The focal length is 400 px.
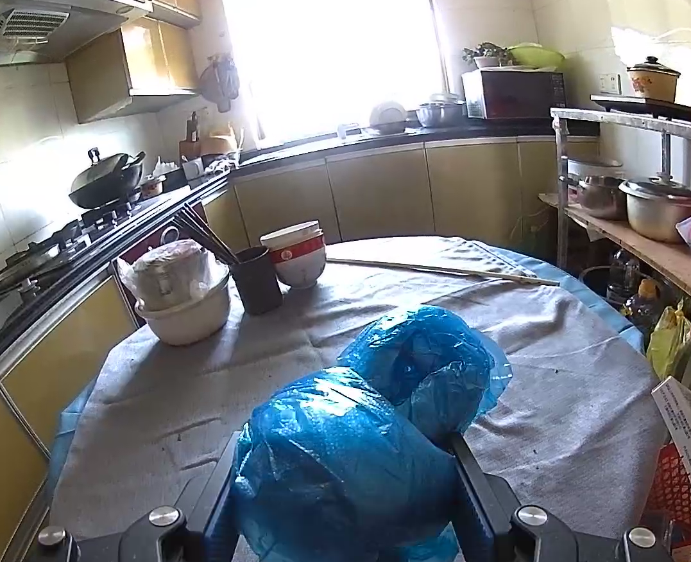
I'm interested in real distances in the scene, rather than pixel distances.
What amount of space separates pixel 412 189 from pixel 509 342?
4.263ft

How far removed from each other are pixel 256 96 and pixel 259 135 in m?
0.246

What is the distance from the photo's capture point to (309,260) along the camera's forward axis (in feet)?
2.347

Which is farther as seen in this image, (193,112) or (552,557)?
(193,112)

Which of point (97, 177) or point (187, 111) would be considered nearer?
point (97, 177)

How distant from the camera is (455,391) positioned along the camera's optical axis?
11.2 centimetres

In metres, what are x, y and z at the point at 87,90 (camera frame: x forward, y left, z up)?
(1.321, 1.113, 0.892)

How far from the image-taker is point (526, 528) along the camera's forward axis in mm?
65

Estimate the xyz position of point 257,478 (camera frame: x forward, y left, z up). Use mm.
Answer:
(81, 21, -45)

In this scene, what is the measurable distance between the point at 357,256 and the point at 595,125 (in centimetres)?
148.9

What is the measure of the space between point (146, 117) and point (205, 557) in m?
2.453

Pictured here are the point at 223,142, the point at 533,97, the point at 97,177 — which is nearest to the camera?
the point at 97,177

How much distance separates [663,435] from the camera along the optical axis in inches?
11.55

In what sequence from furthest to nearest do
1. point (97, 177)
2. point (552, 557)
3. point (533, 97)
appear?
point (533, 97)
point (97, 177)
point (552, 557)

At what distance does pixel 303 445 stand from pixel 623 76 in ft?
6.013

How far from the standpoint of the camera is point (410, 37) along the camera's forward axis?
6.393 ft

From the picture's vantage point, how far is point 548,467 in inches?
11.71

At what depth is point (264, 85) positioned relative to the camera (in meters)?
2.089

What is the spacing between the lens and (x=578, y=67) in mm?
1491

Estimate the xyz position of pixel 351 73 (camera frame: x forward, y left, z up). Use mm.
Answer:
(2054, -34, 1202)

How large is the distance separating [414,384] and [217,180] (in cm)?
162.2

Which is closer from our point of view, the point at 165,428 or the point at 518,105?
the point at 165,428

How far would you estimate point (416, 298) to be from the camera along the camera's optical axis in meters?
0.637
